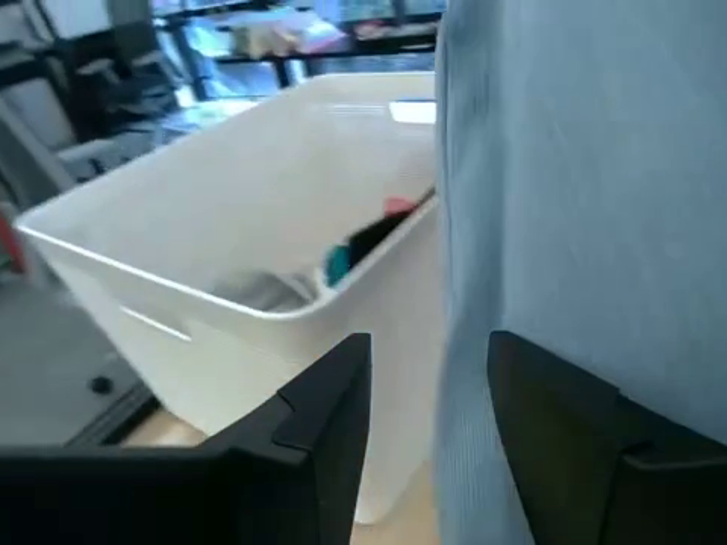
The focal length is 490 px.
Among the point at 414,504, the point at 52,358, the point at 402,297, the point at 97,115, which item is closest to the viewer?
the point at 402,297

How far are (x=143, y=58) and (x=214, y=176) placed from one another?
121.41 inches

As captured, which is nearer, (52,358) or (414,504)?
(414,504)

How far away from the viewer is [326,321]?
8.86 inches

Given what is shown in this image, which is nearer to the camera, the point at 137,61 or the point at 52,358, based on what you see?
the point at 52,358

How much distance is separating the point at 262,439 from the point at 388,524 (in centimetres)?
32.7

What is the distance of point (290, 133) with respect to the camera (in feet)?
1.85

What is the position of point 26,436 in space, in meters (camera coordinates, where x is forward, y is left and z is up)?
(1.445, 0.984, -0.481)

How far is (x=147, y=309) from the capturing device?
300 millimetres

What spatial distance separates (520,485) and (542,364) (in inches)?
0.98

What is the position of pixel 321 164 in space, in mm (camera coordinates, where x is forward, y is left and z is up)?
(601, 50, 132)

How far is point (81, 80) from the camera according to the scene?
287.5 cm

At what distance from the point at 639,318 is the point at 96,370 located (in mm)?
1858

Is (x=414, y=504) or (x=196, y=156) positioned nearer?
(x=414, y=504)

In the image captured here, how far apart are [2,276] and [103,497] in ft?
9.42

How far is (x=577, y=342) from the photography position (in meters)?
0.09

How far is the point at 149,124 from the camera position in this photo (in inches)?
124.64

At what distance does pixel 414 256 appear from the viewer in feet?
0.88

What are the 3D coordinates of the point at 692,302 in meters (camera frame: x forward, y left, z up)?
(0.079, -0.055, -0.005)

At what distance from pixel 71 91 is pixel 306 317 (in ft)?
10.62

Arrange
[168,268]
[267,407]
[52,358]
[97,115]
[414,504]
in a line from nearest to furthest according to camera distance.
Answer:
[267,407] < [414,504] < [168,268] < [52,358] < [97,115]

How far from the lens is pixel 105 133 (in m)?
3.11

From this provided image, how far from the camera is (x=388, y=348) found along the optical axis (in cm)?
27.5
